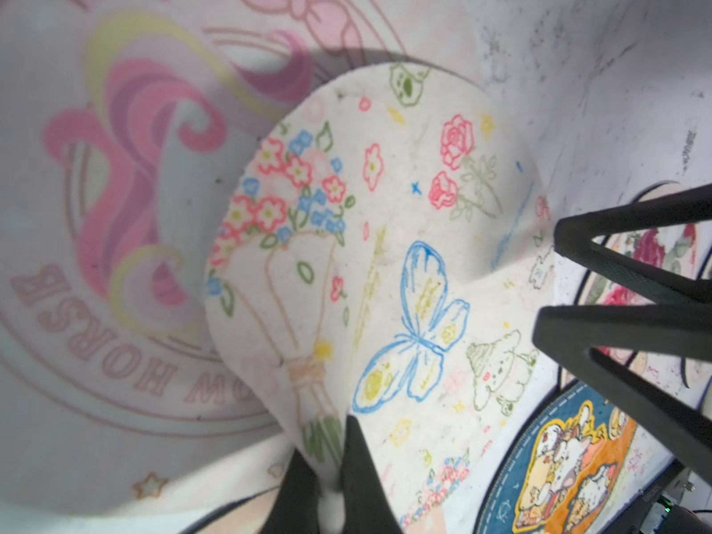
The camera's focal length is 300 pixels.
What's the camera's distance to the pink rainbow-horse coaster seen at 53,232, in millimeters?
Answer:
About 62 mm.
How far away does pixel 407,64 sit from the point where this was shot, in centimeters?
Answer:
Estimated at 9.4 cm.
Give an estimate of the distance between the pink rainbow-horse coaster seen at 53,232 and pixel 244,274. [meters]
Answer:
approx 0.042 m
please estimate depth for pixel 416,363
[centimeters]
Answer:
About 12.6 cm.
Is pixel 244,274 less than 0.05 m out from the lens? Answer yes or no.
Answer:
no
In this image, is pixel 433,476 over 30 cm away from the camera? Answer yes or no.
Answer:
no
